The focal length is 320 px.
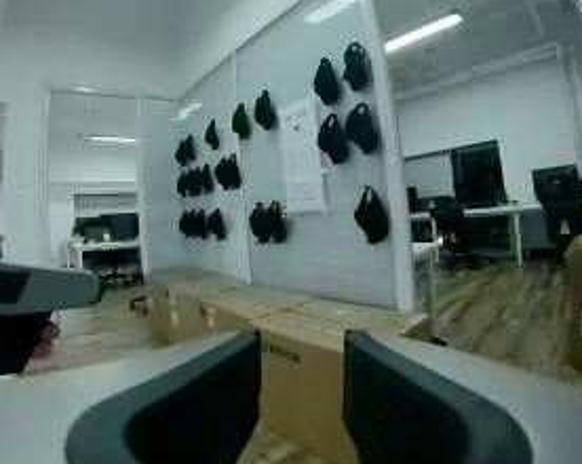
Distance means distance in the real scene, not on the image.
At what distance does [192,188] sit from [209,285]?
1076mm

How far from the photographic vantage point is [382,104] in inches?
54.43

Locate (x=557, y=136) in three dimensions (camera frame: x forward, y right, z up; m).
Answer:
(3.396, 3.599, 1.166)

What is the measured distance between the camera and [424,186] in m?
4.978

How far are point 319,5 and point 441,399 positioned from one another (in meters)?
2.063

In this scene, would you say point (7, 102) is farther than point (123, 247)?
No

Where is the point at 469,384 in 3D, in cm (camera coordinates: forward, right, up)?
(7.2, 4.4, -4.0)

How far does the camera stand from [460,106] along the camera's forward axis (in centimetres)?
434.3

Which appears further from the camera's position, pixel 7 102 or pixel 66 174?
pixel 66 174

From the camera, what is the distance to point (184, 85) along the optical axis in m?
3.042

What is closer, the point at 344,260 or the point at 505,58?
the point at 344,260

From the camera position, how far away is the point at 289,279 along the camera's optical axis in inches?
81.51

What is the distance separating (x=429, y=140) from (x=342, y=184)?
395.9 cm

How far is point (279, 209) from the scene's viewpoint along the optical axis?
2040mm

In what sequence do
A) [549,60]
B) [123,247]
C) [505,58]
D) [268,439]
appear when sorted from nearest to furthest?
1. [268,439]
2. [549,60]
3. [505,58]
4. [123,247]

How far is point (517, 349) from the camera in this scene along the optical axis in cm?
181.6

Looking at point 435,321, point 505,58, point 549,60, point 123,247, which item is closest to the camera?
point 435,321

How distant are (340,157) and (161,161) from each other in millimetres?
2299

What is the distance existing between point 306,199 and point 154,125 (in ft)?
7.192

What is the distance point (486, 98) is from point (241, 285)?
437.6 centimetres

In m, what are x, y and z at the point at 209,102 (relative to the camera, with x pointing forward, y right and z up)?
(2.670, -0.741, 1.149)

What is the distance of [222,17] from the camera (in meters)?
2.397

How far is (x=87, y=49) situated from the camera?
2.573 metres
